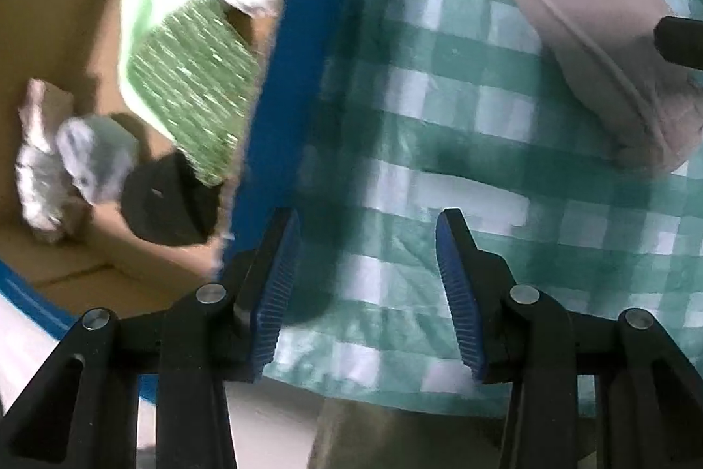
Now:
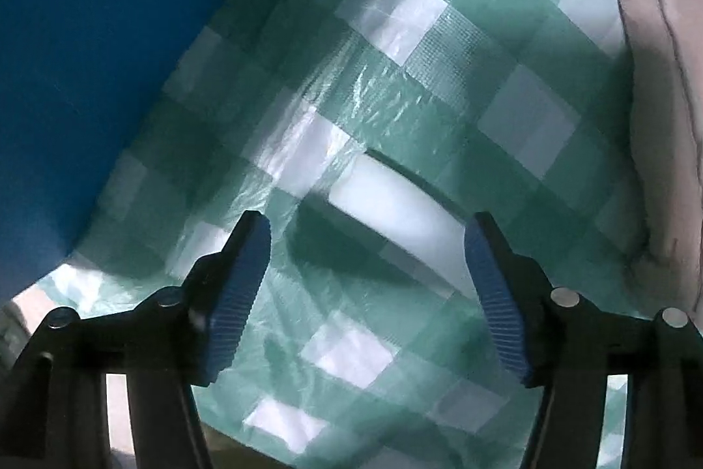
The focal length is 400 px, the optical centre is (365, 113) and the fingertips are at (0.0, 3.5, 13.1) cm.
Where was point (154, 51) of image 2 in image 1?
[289, 168]
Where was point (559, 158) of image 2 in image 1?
[533, 125]
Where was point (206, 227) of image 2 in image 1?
[353, 257]
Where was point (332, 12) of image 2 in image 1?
[370, 106]
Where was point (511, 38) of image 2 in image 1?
[472, 75]
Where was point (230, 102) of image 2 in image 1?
[338, 179]
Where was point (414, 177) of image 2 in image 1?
[456, 173]
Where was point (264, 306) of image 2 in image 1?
[405, 292]
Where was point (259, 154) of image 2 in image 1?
[367, 200]
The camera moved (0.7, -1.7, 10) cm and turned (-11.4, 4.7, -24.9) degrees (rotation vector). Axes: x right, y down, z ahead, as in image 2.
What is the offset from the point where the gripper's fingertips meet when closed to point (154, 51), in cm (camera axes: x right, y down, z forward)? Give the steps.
Match in image 1: (289, 168)
Lens distortion: too large to triangulate
Depth: about 11.1 cm
Right of the camera: about -6.5 cm
Down from the camera: about -1.9 cm
From the fingertips = (right, down, depth) - fingertips = (-6.5, -1.9, 11.1) - (0.0, 3.5, 13.1) = (-6.5, -5.4, -2.0) cm
Would the fingertips close on that exact spot? no
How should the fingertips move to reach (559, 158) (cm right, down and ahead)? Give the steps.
Match in image 1: (533, 125)
Lens distortion: too large to triangulate
Depth: about 14.1 cm
Right of the camera: about 7.5 cm
Down from the camera: about 1.7 cm
From the fingertips = (right, down, depth) - fingertips = (7.5, 1.7, 14.1) - (0.0, 3.5, 13.1) = (7.5, -1.8, 1.0) cm
Would the fingertips close on that exact spot? no
